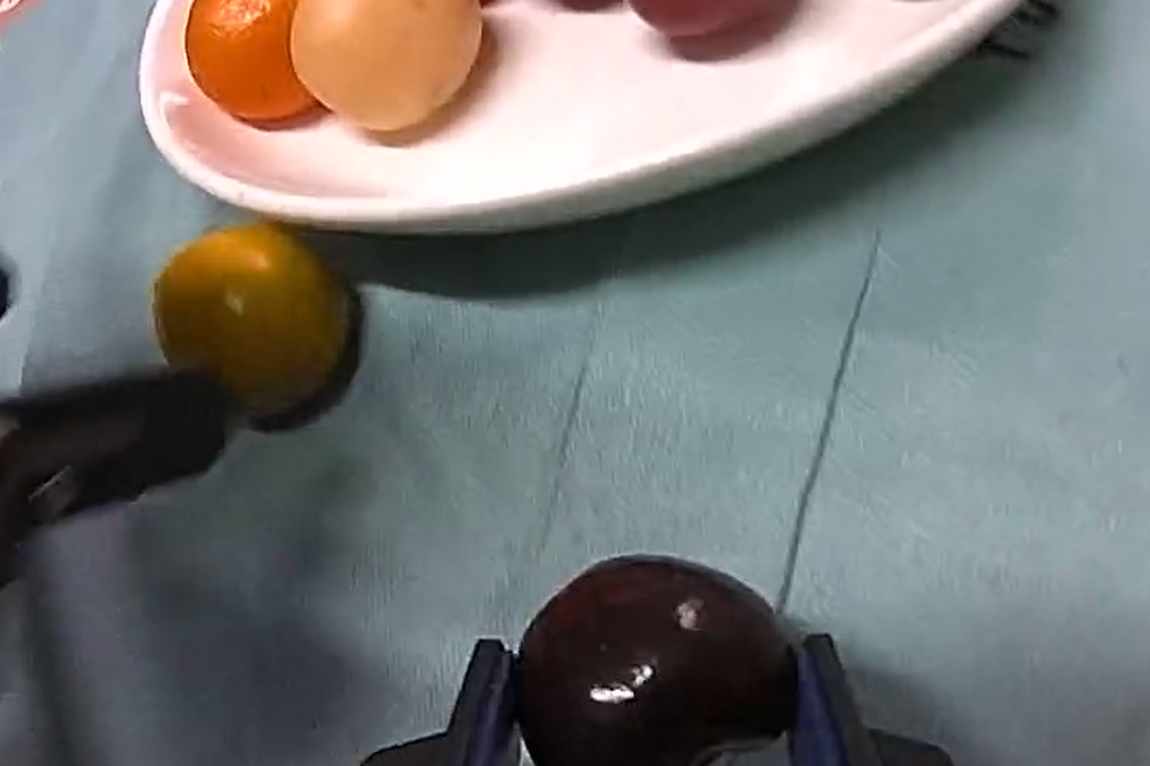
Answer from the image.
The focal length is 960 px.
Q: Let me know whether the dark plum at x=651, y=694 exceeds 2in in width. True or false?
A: False.
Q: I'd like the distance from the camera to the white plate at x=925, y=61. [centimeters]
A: Approximately 14.8cm.
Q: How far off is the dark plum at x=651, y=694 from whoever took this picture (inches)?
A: Approximately 4.3in.
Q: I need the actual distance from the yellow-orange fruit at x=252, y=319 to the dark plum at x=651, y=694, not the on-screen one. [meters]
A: Approximately 0.109m.
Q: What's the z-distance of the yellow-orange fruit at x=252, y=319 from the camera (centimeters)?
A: Approximately 16.9cm.
